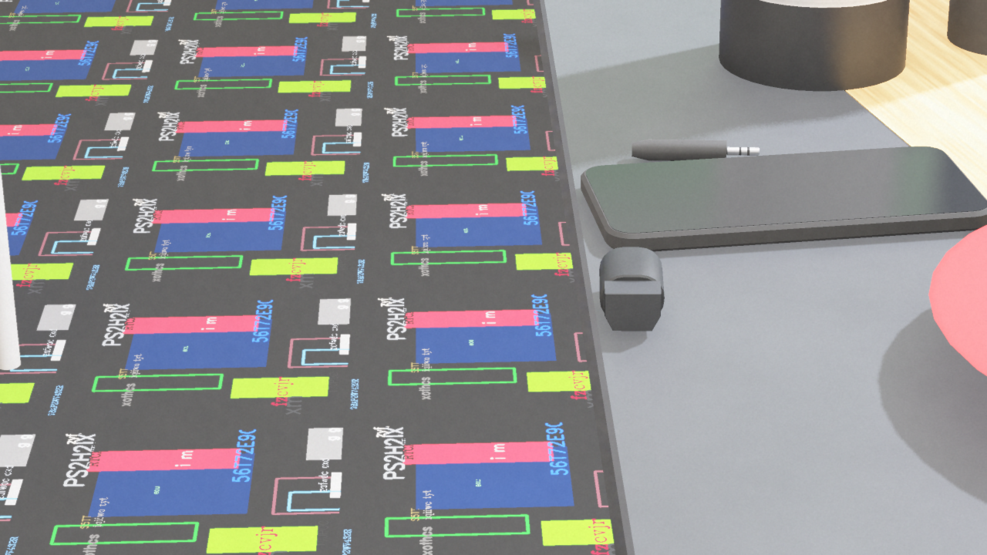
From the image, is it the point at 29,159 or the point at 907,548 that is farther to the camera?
the point at 29,159

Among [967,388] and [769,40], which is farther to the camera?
[769,40]

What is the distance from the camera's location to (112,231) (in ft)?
10.40

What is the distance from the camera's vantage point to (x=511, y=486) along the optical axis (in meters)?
2.53

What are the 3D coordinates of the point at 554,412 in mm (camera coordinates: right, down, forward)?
(70, 154, 2682)

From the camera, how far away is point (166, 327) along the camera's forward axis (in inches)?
113.97

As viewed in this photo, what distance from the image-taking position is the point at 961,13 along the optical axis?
3.679ft

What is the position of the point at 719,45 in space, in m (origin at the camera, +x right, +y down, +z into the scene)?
(0.107, -0.110, 1.112)

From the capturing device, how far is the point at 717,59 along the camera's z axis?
111.7 cm

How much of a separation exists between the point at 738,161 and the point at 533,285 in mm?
2027

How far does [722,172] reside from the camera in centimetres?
96.3

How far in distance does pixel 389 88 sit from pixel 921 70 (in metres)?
2.61

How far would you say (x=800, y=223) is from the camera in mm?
915

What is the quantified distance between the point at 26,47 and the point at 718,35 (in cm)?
287.5

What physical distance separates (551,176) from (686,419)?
2.56 metres

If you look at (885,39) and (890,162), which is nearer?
(890,162)

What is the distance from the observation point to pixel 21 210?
3239 mm

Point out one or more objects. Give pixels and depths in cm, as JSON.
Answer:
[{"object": "plug", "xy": [631, 288], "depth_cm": 84.1}]
